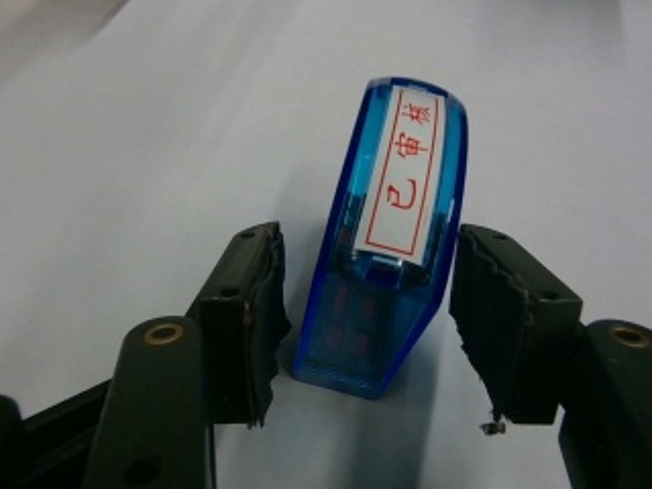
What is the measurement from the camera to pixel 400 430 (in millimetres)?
104

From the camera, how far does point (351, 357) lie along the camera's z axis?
90mm

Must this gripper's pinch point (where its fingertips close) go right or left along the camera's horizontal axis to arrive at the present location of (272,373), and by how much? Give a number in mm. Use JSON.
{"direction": "left", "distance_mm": 21}

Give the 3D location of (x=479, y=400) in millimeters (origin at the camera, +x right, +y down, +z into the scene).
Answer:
(39, 39, 110)

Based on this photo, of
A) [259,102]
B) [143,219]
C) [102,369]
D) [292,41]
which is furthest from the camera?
[292,41]

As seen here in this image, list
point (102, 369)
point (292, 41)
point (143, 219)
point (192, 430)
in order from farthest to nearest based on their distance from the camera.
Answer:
1. point (292, 41)
2. point (143, 219)
3. point (102, 369)
4. point (192, 430)

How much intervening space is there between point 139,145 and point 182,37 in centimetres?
5.9

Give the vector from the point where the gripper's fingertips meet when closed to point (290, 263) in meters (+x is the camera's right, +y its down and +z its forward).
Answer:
(-0.020, -0.002, 0.012)

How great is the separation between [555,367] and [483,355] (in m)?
0.015

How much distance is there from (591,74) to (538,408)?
17.5 centimetres

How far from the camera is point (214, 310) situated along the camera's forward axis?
0.069 metres

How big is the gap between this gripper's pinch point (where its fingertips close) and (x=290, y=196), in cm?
4.0

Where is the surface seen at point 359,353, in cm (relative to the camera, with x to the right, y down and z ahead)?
(0.7, 2.2, 8.8)

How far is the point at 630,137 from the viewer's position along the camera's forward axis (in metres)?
0.171

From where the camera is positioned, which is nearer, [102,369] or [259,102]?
[102,369]

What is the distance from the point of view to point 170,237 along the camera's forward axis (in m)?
0.126

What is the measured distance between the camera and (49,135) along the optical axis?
0.460 feet

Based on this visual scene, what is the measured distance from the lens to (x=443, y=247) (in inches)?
2.56

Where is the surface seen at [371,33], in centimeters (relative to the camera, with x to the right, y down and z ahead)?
(2.0, -9.0, 18.9)

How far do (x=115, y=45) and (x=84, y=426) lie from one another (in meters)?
0.152

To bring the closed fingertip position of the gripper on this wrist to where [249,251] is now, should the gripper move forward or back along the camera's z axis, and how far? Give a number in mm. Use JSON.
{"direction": "back", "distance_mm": 29}

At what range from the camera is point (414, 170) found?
0.069 m

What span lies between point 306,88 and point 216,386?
0.124m

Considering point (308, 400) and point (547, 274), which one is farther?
point (308, 400)

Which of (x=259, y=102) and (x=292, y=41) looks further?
(x=292, y=41)

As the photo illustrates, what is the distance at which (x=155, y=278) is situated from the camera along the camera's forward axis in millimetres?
118
